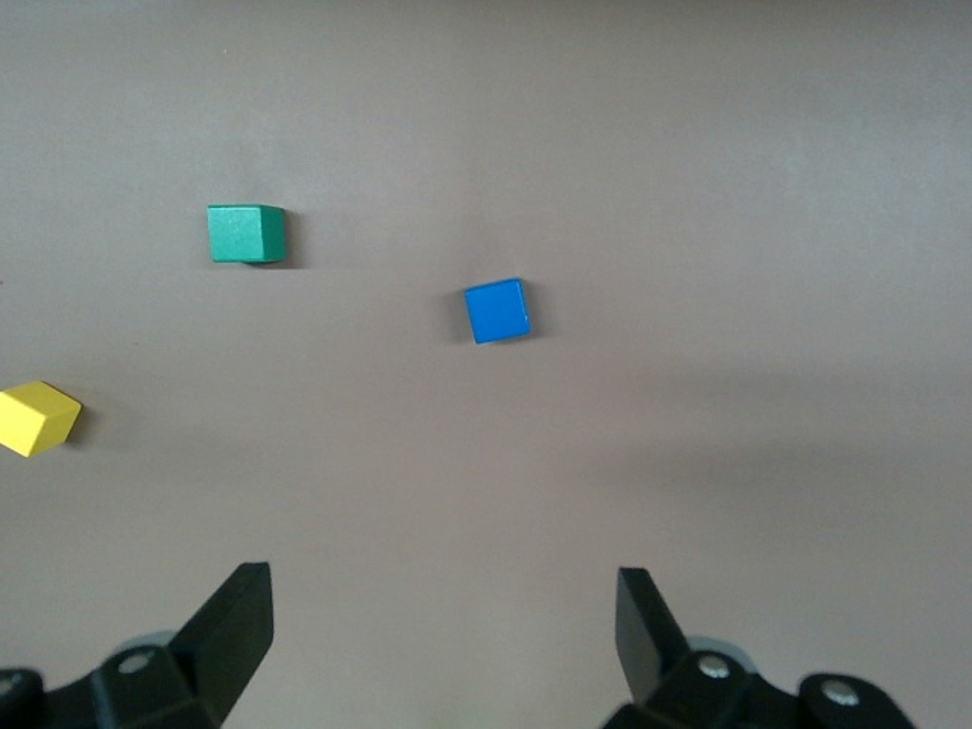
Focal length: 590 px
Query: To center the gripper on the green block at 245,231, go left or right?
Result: left
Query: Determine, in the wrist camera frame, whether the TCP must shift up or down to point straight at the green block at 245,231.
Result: up
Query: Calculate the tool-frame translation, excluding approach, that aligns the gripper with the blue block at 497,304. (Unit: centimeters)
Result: 2.1 right; 7.3 up
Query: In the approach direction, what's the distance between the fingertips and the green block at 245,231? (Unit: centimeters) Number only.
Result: 36.3
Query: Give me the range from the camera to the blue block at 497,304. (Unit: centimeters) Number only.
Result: 51.6
